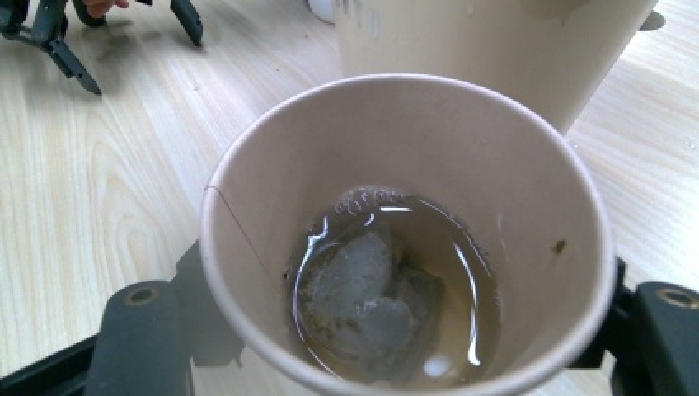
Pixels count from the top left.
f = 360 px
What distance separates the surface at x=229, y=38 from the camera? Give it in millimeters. Its depth is about 334 millimeters.
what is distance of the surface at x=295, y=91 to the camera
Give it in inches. It's about 11.0 inches away.
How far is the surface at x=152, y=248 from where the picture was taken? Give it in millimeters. Close to 200 millimeters.
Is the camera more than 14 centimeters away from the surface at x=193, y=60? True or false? True
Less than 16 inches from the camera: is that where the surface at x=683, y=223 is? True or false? True
